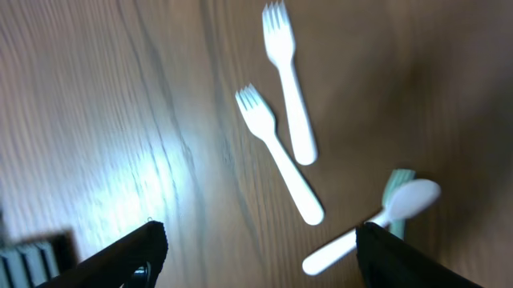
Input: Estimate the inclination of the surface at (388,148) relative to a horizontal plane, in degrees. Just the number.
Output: 0
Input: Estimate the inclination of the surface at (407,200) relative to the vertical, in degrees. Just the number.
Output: 81
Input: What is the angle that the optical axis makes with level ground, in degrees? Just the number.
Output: 86
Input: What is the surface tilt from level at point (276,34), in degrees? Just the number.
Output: 1
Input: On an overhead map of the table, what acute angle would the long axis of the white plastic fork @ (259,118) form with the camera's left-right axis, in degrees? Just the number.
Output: 62
